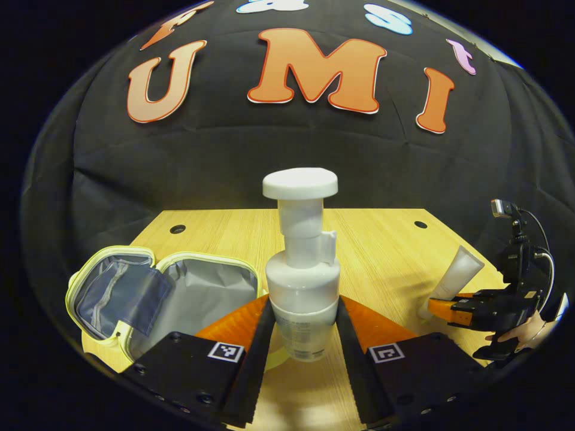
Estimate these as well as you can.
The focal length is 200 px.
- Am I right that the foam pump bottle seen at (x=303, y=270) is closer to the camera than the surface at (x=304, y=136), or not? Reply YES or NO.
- YES
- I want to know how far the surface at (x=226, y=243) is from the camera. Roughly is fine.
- 52 centimetres
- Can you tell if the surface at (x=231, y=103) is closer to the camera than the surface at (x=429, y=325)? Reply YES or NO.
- NO
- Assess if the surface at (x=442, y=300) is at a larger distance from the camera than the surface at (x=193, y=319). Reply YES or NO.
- NO
